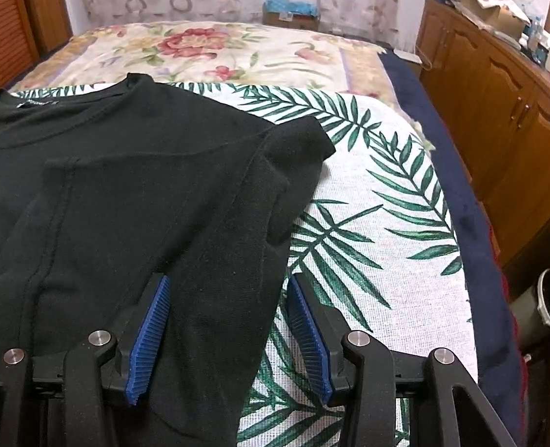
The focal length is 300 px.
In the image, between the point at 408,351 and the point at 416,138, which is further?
the point at 416,138

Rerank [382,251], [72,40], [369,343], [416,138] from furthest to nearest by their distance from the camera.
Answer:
1. [72,40]
2. [416,138]
3. [382,251]
4. [369,343]

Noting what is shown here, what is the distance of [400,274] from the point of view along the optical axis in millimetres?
139

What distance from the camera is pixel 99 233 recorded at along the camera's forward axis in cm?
12.4

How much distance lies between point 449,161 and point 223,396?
2.413 feet

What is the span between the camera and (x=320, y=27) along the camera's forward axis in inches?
62.12

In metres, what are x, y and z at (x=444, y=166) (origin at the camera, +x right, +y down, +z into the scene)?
(0.407, -0.125, 0.619)

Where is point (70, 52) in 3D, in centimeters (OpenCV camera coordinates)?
(-76.7, -66.2, 81.9)

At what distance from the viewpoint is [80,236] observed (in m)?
0.121

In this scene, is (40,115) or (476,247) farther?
(476,247)

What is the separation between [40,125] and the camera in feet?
0.565

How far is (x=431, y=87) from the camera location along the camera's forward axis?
1526mm

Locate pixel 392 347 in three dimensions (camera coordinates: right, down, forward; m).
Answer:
(0.053, 0.054, 0.117)

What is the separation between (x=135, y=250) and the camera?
0.122 metres

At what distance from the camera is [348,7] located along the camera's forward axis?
146.1 centimetres

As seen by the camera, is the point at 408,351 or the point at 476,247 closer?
the point at 408,351

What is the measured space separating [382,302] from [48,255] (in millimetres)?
157

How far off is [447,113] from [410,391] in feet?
5.651

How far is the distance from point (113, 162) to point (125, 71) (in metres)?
0.859

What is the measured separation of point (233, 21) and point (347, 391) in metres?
2.032

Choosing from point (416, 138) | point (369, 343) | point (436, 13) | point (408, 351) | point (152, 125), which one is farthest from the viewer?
point (436, 13)

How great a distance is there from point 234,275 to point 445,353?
82mm

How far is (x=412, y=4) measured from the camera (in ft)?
4.601
